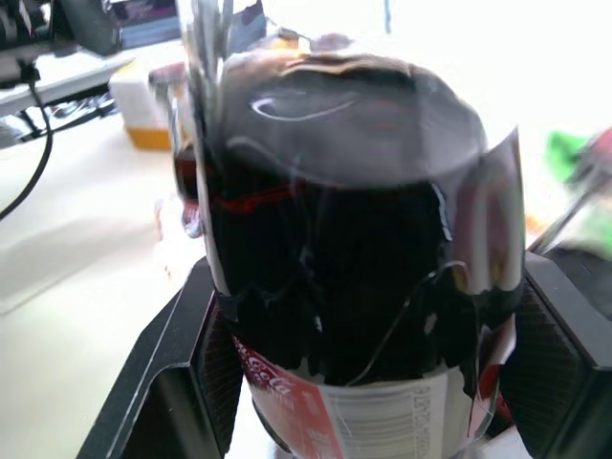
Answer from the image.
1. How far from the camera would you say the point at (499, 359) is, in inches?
2.5 in
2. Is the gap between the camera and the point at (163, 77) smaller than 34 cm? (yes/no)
yes
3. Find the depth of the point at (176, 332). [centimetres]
6.2 cm
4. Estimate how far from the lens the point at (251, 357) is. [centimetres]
6.2 cm
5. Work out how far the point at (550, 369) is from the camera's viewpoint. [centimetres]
6.2 cm
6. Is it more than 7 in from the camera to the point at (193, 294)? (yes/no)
no
